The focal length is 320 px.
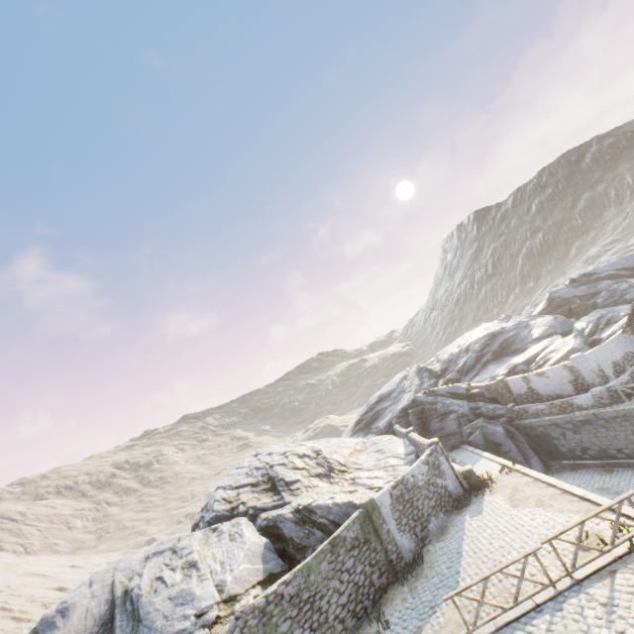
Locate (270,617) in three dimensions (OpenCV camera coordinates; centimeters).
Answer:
(-161, 1051, 1109)

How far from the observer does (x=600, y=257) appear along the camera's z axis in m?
66.9

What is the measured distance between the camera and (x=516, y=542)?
40.3 feet

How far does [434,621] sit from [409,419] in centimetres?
1898

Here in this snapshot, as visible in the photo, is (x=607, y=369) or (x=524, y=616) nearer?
(x=524, y=616)

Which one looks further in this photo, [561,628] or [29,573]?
[29,573]

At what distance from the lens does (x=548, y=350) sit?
91.8ft

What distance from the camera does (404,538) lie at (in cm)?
1472

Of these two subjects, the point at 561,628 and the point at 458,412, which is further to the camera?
the point at 458,412

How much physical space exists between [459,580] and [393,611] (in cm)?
276

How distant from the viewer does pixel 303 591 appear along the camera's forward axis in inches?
469

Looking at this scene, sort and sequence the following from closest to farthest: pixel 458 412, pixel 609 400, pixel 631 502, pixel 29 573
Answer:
1. pixel 631 502
2. pixel 609 400
3. pixel 458 412
4. pixel 29 573

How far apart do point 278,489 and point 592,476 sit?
764 inches

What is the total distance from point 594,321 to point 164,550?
39874mm

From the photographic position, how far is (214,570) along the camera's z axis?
13227 mm

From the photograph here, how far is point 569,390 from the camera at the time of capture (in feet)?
70.9

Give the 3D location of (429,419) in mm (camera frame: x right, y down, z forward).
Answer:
(9843, 8975, 27750)

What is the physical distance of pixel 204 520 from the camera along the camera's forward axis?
2059cm

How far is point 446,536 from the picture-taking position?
48.9 feet

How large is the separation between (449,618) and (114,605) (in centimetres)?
1306

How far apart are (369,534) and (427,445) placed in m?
6.34

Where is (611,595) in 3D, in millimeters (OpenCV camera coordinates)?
(8026, 7594, 8633)

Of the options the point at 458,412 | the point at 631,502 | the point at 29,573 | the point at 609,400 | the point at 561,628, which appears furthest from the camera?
the point at 29,573
